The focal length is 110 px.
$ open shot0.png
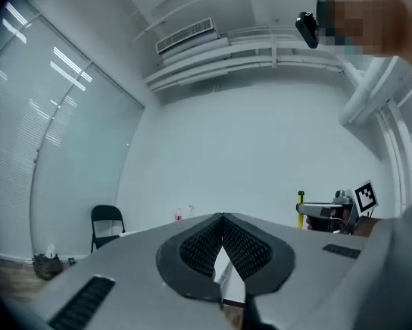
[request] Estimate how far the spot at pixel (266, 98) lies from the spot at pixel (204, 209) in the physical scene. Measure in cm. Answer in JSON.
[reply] {"estimate_cm": 151.2}
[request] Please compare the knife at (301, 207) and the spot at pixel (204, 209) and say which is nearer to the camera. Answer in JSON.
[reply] {"estimate": "knife at (301, 207)"}
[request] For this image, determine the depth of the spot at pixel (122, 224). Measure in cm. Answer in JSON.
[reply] {"estimate_cm": 136.3}
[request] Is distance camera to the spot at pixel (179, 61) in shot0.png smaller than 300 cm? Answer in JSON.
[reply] {"estimate": true}
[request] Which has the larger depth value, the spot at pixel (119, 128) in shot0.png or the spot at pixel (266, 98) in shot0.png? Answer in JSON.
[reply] {"estimate": "spot at pixel (119, 128) in shot0.png"}
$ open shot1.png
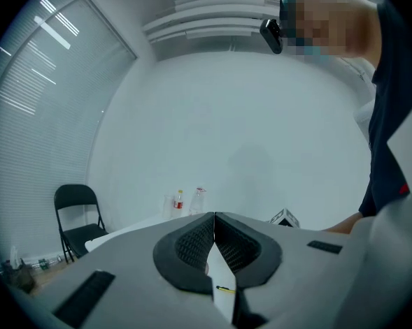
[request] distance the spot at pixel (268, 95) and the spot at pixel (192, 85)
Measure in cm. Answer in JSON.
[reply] {"estimate_cm": 73.5}
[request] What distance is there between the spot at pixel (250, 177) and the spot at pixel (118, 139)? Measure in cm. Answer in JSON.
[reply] {"estimate_cm": 139.8}
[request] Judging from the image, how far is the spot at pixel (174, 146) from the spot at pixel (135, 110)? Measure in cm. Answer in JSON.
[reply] {"estimate_cm": 76.3}
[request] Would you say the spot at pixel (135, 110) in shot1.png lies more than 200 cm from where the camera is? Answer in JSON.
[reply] {"estimate": false}
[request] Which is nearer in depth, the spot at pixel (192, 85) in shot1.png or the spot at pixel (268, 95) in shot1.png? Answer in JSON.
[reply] {"estimate": "spot at pixel (268, 95) in shot1.png"}
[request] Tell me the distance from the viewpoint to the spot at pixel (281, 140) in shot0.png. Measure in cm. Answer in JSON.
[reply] {"estimate_cm": 99.5}
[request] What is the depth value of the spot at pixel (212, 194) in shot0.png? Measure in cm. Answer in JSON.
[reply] {"estimate_cm": 114.2}
